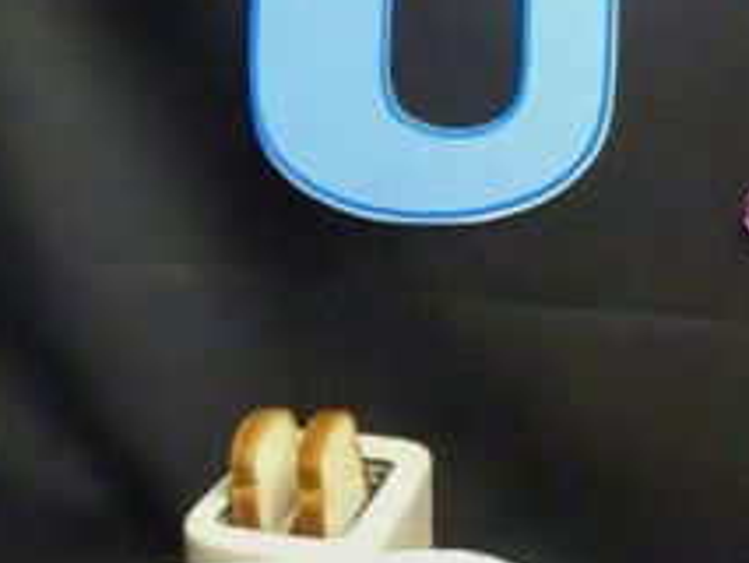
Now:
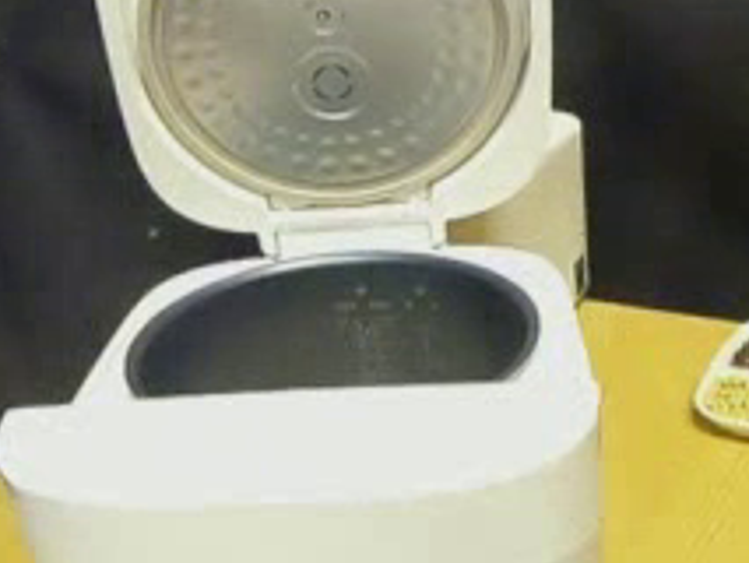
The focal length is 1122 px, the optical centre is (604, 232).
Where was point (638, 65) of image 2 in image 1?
[475, 387]
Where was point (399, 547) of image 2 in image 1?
out of view
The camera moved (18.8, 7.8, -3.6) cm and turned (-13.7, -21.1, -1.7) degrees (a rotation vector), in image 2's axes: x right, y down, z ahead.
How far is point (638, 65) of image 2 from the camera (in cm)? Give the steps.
Match in image 1: (475, 387)
Lens distortion: too large to triangulate
Depth: about 87.9 cm
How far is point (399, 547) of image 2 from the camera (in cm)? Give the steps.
Match in image 1: out of view, so can't triangulate
Depth: about 36.2 cm
